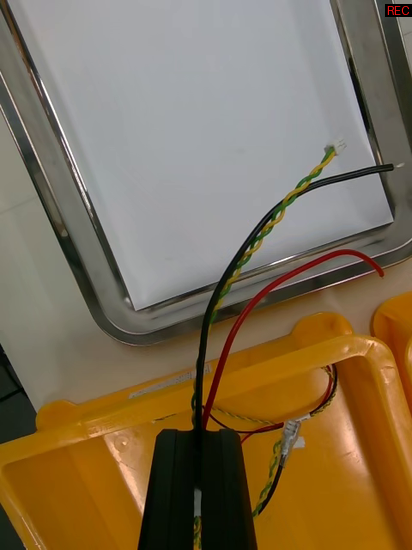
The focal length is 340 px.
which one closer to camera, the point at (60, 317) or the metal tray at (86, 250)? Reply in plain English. Comparing the point at (60, 317) with the metal tray at (86, 250), the nearer to the camera is the metal tray at (86, 250).
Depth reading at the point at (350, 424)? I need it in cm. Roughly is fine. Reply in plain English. The camera sees the point at (350, 424) at a depth of 29 centimetres.
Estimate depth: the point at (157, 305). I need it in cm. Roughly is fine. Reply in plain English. The camera sees the point at (157, 305) at a depth of 28 centimetres.
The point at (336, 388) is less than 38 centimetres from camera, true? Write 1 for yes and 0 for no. 1
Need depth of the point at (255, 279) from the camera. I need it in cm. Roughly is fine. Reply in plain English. The point at (255, 279) sits 27 centimetres from the camera.
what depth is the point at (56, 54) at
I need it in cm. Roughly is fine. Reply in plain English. The depth of the point at (56, 54) is 25 centimetres.
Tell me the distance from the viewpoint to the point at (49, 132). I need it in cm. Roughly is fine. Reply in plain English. The photo places the point at (49, 132) at a depth of 25 centimetres.
